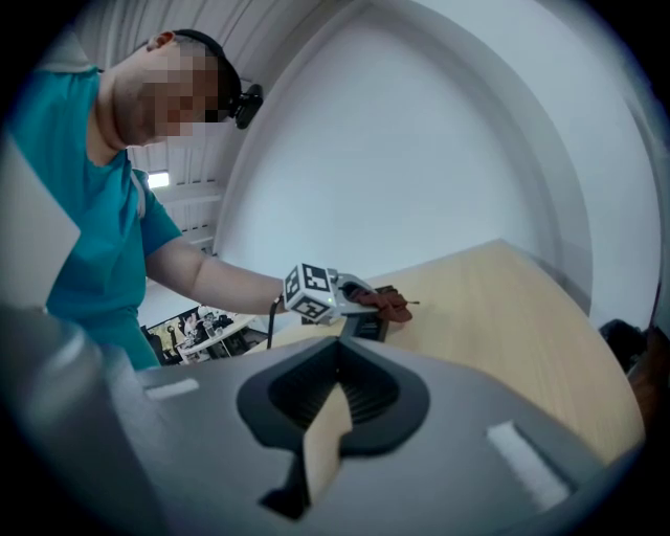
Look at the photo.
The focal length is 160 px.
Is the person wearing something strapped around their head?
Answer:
Yes, there is a dark band with a device on the front around their head.
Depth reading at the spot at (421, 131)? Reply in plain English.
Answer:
About 0.575 meters.
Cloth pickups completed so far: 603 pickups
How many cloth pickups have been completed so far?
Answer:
So far, 603 pickups have been completed.
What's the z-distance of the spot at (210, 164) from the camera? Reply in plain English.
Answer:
1.754 meters from the camera.
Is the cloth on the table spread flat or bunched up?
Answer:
Bunched up
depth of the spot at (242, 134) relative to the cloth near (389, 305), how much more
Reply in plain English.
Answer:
I'd say 1.017 meters.
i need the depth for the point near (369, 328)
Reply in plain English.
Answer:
I'd say 0.330 meters.
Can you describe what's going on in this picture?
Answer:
A person in a teal short-sleeved top leans over a light wooden table, working with a hand-held gripper that has black-and-white square markers on it. The gripper is at a crumpled reddish-brown item, and a plain white wall curves behind the table in the wide-angle view. Part of another room with cluttered surfaces shows in the background.
